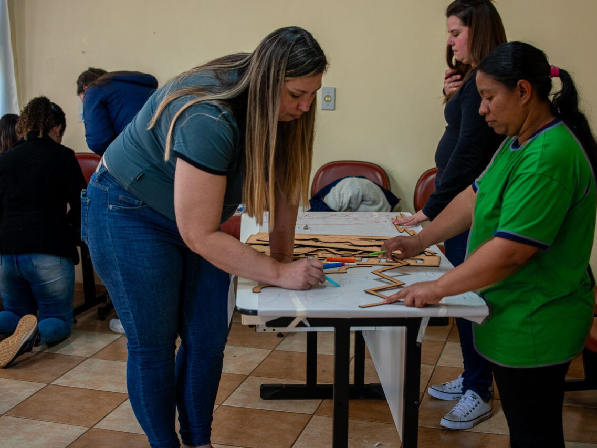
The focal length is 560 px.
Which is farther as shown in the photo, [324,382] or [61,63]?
[61,63]

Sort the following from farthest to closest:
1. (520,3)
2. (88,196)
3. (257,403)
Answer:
(520,3), (257,403), (88,196)

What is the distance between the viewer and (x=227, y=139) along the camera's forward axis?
3.87ft

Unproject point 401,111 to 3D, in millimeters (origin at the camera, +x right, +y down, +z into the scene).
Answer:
(625, -682, 3404)

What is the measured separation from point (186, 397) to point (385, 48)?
2494 mm

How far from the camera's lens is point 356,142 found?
3.51 meters

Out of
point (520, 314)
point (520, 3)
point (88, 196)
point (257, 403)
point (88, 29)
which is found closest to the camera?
point (520, 314)

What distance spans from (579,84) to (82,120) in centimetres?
308

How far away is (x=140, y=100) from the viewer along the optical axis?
9.44ft

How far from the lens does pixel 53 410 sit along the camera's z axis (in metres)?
2.14

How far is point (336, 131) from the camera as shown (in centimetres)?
352

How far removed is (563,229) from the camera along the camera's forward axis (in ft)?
3.78

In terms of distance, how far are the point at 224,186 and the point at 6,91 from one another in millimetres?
3220

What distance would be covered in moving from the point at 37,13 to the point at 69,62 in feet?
1.25

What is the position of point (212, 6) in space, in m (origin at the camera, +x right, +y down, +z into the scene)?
(-0.54, -1.36, 3.51)

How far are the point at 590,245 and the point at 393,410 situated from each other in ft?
2.37

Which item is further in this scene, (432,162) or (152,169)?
(432,162)

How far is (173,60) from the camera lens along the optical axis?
3622mm

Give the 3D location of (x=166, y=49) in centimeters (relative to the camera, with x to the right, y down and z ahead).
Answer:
(-85, -113, 362)

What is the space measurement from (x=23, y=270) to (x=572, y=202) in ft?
8.07

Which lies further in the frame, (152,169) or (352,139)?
(352,139)

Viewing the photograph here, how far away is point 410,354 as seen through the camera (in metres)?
1.29

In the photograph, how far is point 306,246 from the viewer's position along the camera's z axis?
167 centimetres
